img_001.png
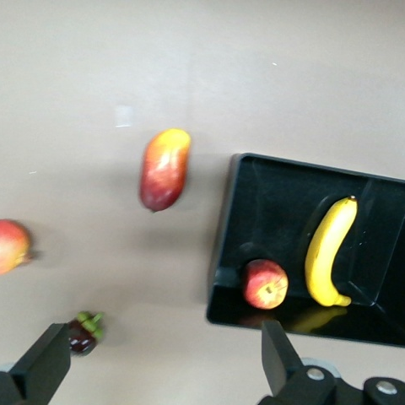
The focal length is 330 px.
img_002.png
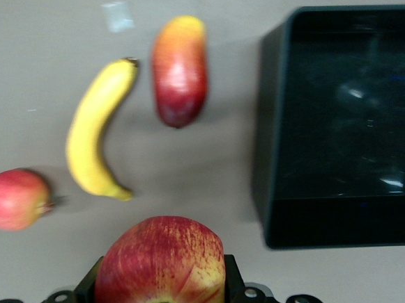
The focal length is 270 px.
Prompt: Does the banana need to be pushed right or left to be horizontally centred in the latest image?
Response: Right.

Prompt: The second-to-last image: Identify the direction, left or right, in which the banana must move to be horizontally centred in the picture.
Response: Left.

